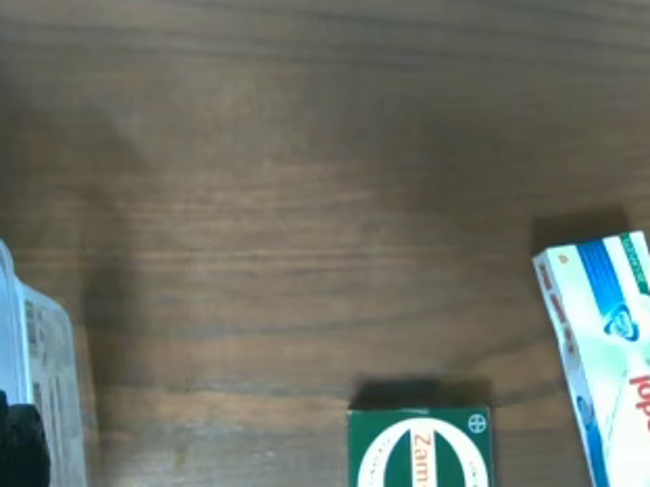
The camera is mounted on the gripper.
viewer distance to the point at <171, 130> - 35.2 centimeters
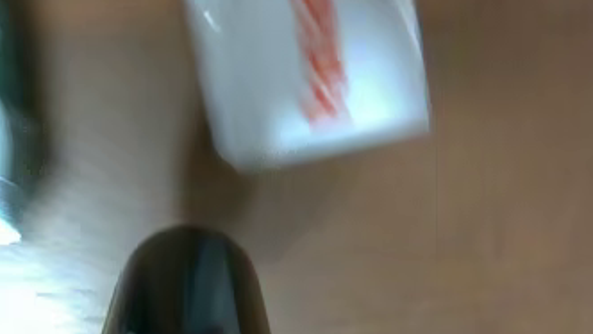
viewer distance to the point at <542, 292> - 19.6 centimeters
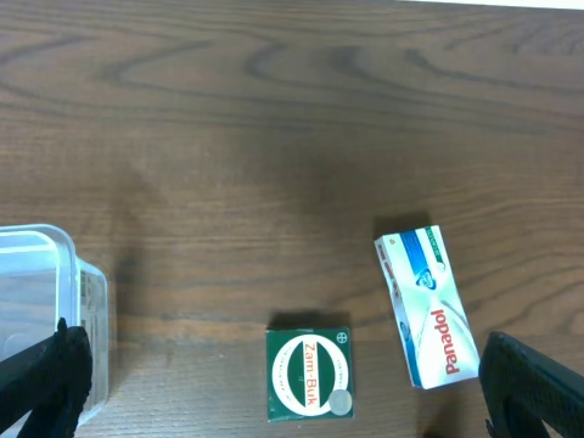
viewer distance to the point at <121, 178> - 33.7 centimeters
